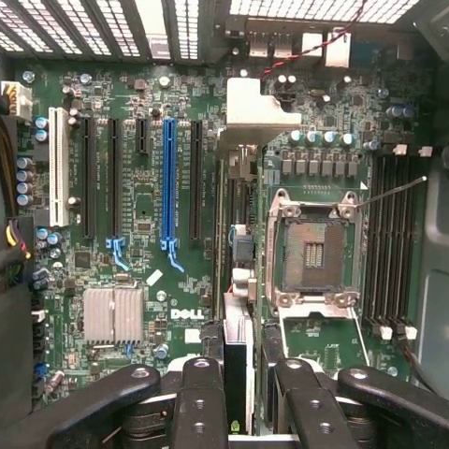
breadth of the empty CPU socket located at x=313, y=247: 4.9 centimetres
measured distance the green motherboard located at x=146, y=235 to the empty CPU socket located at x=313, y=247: 13.3 centimetres
